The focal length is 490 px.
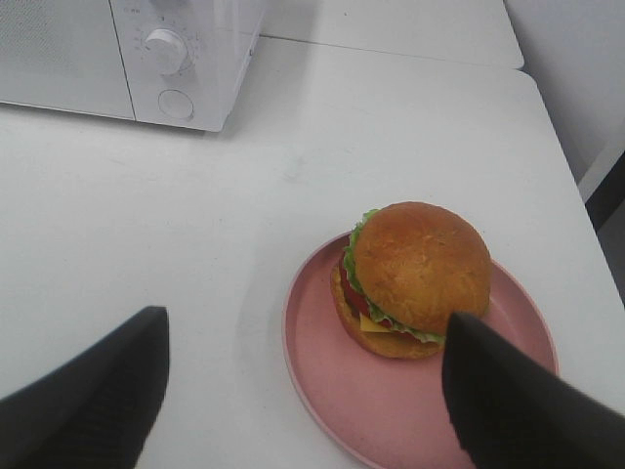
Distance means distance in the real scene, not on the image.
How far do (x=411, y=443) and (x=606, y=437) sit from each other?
11.20 inches

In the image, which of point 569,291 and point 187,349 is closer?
point 187,349

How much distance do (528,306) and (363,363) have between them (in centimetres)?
13.7

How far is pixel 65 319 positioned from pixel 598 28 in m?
0.66

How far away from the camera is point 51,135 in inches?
20.41

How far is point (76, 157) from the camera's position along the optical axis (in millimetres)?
497

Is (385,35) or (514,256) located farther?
(385,35)

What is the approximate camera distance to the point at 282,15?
0.73 meters

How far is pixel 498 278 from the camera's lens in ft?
1.31

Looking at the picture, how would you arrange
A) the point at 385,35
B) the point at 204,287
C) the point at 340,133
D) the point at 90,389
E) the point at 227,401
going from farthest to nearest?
1. the point at 385,35
2. the point at 340,133
3. the point at 204,287
4. the point at 227,401
5. the point at 90,389

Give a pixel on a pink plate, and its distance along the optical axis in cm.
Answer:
(332, 392), 34.5 cm

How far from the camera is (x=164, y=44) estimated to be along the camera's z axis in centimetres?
43.5

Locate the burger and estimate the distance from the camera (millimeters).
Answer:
(415, 275), 319 millimeters

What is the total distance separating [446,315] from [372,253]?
0.205 feet

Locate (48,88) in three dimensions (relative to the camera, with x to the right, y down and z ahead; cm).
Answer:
(-27.0, -13.1, 50.4)

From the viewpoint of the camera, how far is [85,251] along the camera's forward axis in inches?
16.58

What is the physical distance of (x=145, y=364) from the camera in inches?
3.91

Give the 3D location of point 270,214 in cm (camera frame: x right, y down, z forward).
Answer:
(-4.1, -0.2, 46.4)

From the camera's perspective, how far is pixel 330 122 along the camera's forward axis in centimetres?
57.0
